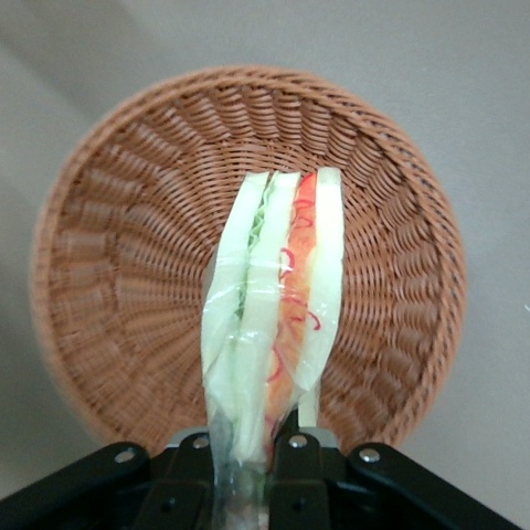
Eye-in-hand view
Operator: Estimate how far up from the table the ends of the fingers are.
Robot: The drop is 17.7 cm.
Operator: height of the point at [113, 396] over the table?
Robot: It's 3.9 cm up.
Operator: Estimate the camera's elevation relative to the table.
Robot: The camera is at 33.4 cm.
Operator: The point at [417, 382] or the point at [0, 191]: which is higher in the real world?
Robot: It's the point at [417, 382].
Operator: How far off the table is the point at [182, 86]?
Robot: Its height is 5.5 cm.
